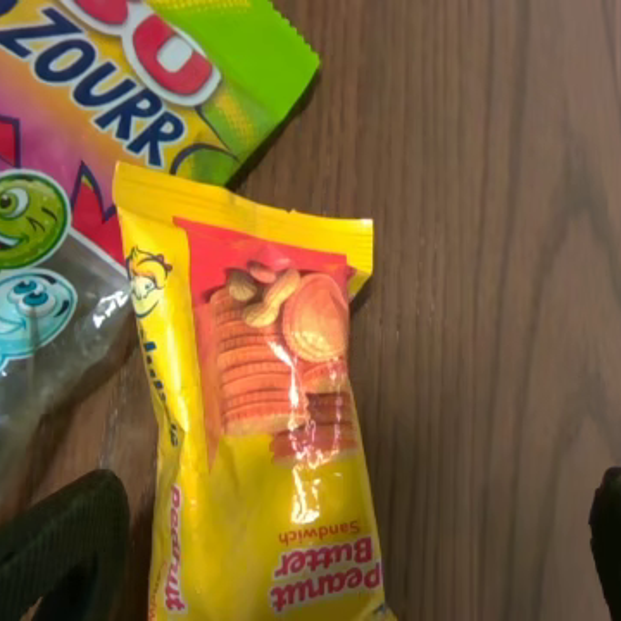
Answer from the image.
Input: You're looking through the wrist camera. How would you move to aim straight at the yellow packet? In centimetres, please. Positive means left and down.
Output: 2, -3
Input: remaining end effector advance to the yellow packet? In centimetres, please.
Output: 4
